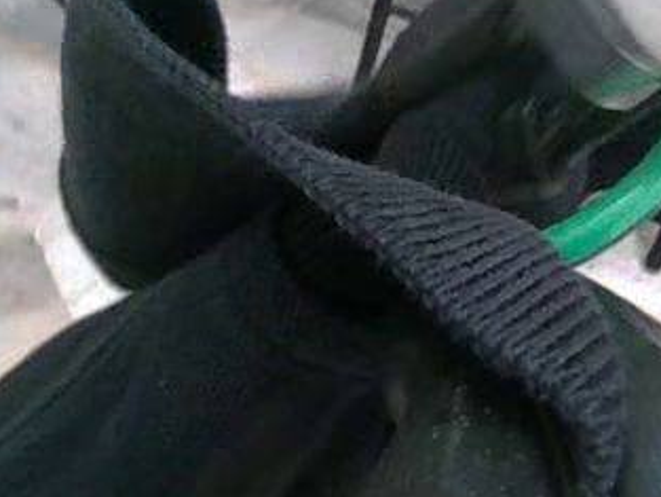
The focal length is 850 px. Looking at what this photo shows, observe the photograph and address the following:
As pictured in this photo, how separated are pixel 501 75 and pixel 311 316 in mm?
39

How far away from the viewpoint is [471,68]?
107mm

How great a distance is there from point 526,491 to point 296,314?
0.060m

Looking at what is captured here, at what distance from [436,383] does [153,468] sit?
0.064m

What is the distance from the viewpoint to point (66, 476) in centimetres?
11.5

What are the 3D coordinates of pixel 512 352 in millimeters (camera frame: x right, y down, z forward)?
(13, 7, 59)

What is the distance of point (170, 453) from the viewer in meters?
0.114

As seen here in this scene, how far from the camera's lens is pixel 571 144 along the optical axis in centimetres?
10.5

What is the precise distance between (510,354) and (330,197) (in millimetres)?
20

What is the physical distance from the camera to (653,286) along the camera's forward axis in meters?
0.912

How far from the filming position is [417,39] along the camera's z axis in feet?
0.368

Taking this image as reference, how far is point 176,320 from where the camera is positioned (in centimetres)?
11.9

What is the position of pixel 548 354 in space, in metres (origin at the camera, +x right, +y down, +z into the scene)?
(0.016, 0.008, 0.060)

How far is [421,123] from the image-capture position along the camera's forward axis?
0.377ft

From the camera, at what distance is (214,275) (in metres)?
0.119

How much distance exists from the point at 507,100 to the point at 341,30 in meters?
1.065

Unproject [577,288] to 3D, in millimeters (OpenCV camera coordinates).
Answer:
(20, 3, 66)
